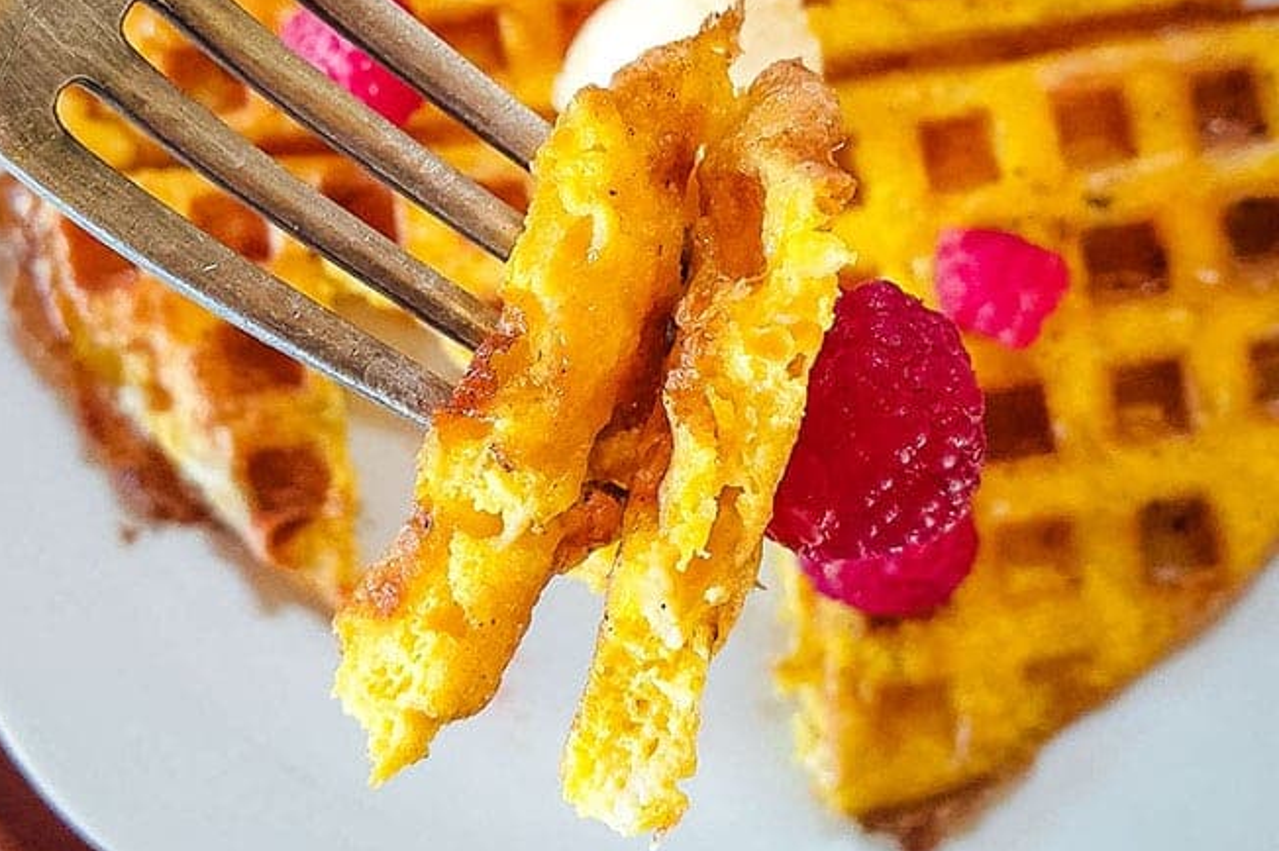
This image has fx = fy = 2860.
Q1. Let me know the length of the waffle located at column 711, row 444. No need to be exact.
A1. About 5 centimeters.

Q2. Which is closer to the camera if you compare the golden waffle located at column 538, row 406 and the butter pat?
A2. The golden waffle.

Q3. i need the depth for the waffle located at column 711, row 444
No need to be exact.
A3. About 20 centimeters.

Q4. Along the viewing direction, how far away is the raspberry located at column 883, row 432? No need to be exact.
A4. About 22 centimeters.

